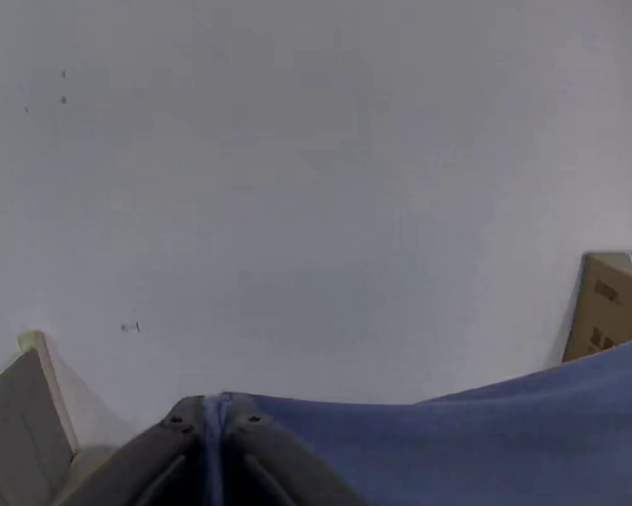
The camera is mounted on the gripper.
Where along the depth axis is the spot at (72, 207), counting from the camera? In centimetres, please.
That's 66.0 cm.
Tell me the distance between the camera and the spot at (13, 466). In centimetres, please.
It's 49.1 cm away.
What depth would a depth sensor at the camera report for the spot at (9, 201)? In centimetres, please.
The depth is 62.5 cm.
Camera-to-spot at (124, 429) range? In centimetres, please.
Roughly 81.7 cm from the viewpoint.
